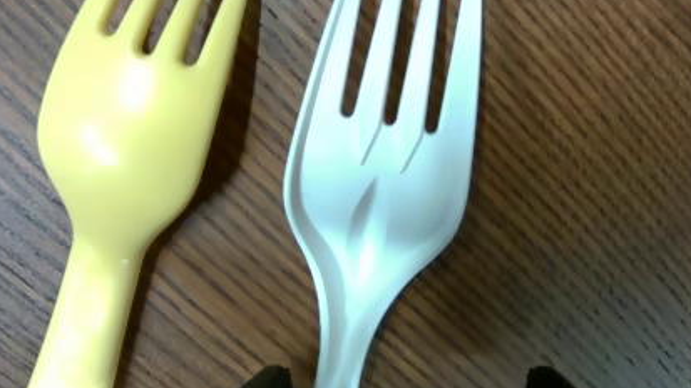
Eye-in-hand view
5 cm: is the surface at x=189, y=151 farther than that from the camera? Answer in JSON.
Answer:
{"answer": true}
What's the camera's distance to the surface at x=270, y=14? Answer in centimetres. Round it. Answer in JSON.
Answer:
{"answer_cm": 10}
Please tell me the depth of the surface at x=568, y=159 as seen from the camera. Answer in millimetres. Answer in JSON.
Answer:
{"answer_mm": 96}
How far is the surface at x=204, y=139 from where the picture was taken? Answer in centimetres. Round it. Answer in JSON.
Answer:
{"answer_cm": 9}
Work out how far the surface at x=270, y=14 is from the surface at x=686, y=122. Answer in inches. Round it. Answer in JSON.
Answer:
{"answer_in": 3}
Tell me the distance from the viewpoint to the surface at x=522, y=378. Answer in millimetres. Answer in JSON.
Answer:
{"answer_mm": 107}
